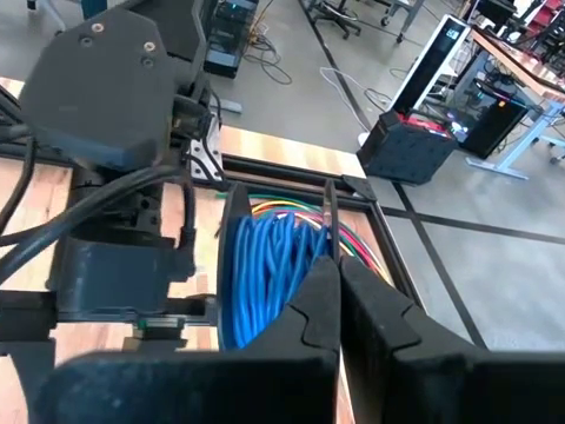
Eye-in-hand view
Prompt: i need the depth for the surface at (419, 256)
(in centimetres)
Response: Around 200.1 centimetres

Prompt: From this vantage point, how far off is the surface at (536, 364) in centimetres?
Response: Around 3.2 centimetres

Prompt: What depth would a depth sensor at the camera report for the surface at (10, 184) in centimetres?
Response: Around 49.8 centimetres

